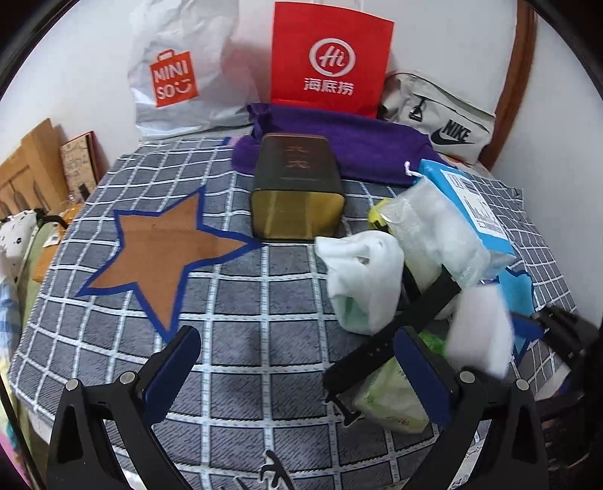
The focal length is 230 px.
Q1. For the grey pouch, the stationary target, which direction must the dark tin located at (298, 189) be moved horizontally in the image?
(a) right
(b) left
A1. (a) right

Q2. Does moving the grey pouch to where the dark tin located at (298, 189) is mean moving it farther from the camera or closer to the camera?
(a) farther
(b) closer
A2. (b) closer

Q3. Is the dark tin located at (298, 189) small enough across to fit between gripper fingers set to 3.8 centimeters?
(a) Yes
(b) No
A3. (b) No

